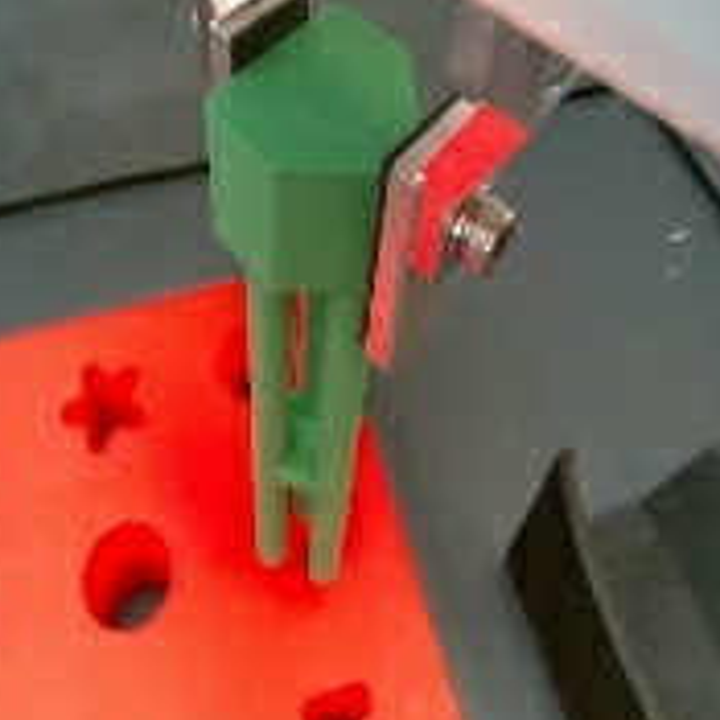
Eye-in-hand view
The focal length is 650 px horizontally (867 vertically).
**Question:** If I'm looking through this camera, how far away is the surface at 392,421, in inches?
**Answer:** That's 14.0 inches.

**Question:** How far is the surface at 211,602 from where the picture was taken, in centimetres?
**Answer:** Roughly 24.4 centimetres from the viewpoint.

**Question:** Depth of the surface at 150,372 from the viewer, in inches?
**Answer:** Approximately 11.4 inches.

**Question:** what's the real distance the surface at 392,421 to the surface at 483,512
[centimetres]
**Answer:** They're about 5.9 centimetres apart.

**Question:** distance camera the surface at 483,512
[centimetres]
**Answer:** The camera is 33.5 centimetres from the surface at 483,512.

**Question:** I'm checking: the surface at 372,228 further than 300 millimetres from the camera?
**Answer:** No.

